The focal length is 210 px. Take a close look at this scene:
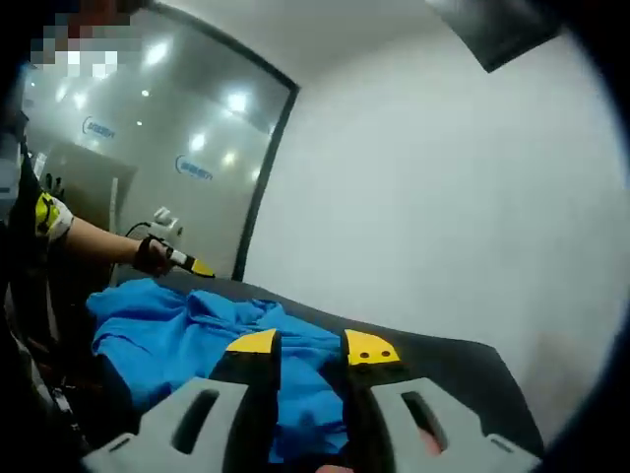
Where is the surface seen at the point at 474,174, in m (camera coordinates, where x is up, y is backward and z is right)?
(0.194, -0.501, 0.514)

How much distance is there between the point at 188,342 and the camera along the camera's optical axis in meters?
0.200

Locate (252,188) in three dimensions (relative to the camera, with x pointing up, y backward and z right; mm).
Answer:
(296, -1254, -391)

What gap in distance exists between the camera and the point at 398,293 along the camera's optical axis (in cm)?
60.5

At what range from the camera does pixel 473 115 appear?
1.684ft

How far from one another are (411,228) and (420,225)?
0.105ft

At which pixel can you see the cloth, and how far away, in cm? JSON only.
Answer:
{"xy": [177, 326], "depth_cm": 22.1}

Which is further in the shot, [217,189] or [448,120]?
[217,189]

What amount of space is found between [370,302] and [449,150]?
60.1cm

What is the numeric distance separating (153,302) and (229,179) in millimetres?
1027

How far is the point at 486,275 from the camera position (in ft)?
1.409

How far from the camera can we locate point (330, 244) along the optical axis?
83.0 cm

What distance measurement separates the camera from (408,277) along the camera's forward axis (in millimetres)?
595

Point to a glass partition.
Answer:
(167, 128)

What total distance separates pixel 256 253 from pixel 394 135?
0.926 m

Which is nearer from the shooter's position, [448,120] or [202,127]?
[448,120]

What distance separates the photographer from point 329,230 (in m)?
0.852

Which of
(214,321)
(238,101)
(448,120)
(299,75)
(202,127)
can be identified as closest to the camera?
(214,321)

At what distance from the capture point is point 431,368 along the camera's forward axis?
0.872ft
